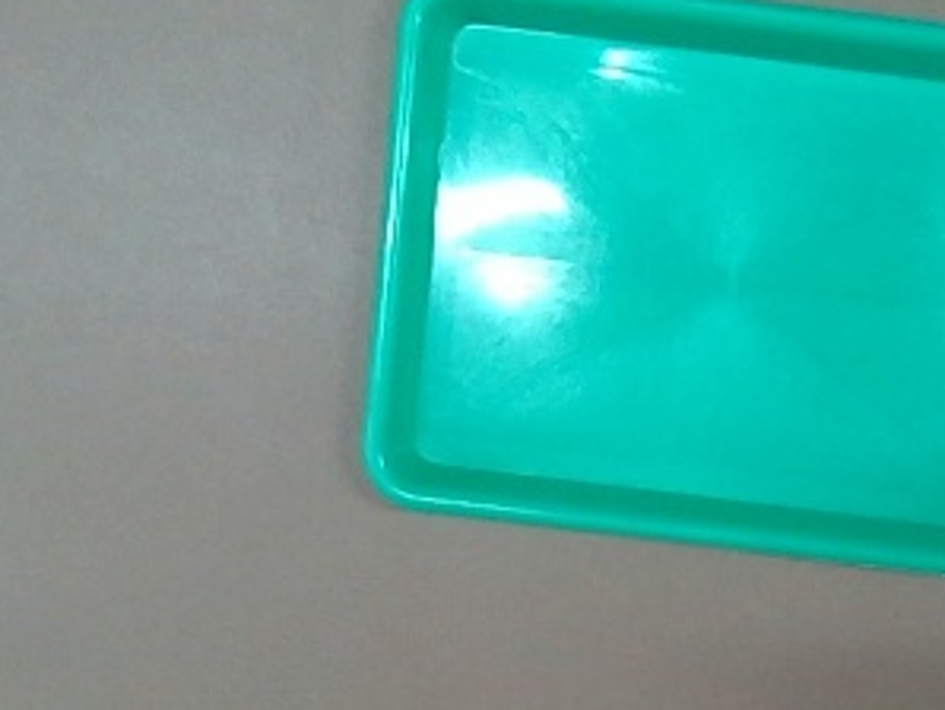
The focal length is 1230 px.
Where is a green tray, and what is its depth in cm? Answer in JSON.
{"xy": [740, 271], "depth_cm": 60.3}
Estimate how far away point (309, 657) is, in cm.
63.3
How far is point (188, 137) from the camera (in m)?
0.594
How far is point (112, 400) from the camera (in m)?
0.613
